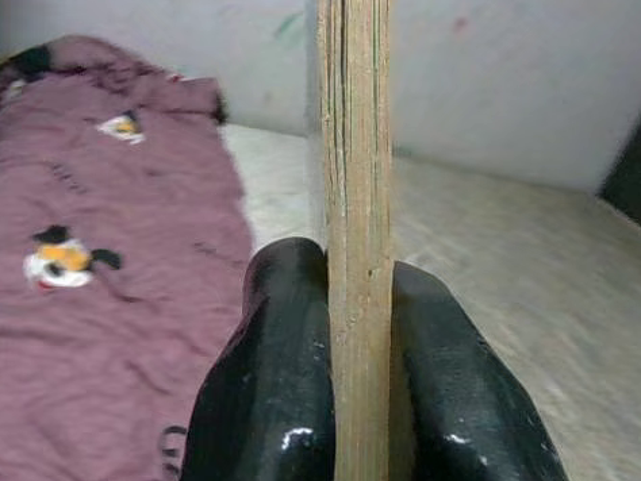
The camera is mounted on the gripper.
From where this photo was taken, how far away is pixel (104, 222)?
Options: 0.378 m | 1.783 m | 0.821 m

0.821 m

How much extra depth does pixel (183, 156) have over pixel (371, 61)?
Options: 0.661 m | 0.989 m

0.989 m

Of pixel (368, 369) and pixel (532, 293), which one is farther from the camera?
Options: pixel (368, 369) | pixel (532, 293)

pixel (532, 293)

